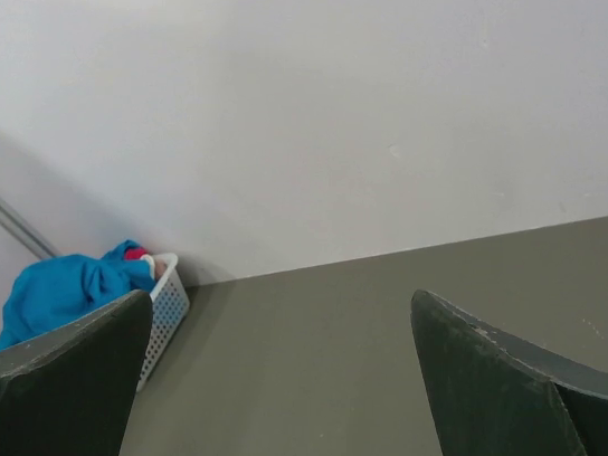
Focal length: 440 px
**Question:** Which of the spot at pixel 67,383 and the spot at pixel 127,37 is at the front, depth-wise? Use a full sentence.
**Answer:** When the spot at pixel 67,383 and the spot at pixel 127,37 are compared by distance to the camera, the closer is the spot at pixel 67,383.

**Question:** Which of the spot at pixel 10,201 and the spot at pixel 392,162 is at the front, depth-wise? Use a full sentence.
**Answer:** When the spot at pixel 10,201 and the spot at pixel 392,162 are compared by distance to the camera, the closer is the spot at pixel 392,162.

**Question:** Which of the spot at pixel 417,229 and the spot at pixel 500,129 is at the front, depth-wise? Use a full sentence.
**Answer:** When the spot at pixel 417,229 and the spot at pixel 500,129 are compared by distance to the camera, the closer is the spot at pixel 500,129.

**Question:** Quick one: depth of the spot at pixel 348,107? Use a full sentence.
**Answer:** The distance from the camera to the spot at pixel 348,107 is 53.3 cm.

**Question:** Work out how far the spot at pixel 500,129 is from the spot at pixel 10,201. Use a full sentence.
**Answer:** The vector from the spot at pixel 500,129 to the spot at pixel 10,201 has a length of 88.3 cm.

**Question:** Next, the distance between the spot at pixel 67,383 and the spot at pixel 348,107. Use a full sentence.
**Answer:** The segment joining the spot at pixel 67,383 and the spot at pixel 348,107 has a length of 48.9 cm.

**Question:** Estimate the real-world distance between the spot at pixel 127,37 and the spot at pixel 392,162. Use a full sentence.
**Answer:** The segment joining the spot at pixel 127,37 and the spot at pixel 392,162 has a length of 36.8 cm.

